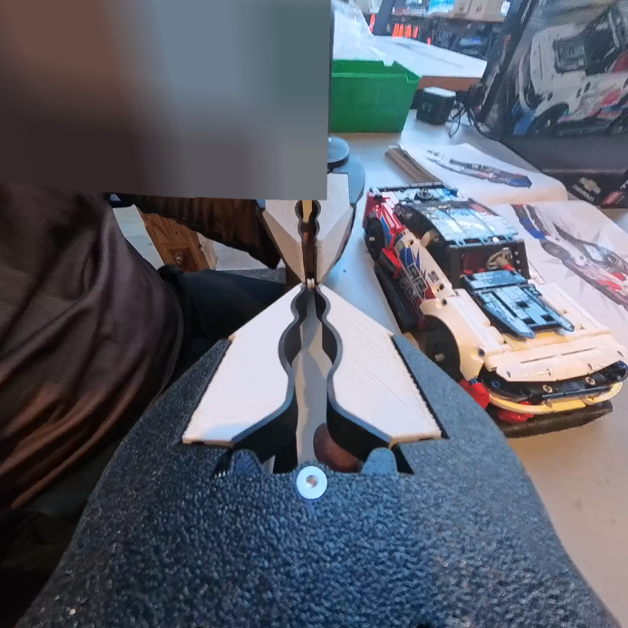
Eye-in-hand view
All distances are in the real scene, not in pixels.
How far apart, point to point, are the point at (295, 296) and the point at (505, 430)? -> Approx. 0.187 meters
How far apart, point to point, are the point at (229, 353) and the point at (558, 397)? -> Approx. 0.210 meters
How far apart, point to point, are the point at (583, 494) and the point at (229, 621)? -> Approx. 0.247 meters
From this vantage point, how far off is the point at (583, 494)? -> Approx. 0.174 meters
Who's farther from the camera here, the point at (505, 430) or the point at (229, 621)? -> The point at (505, 430)
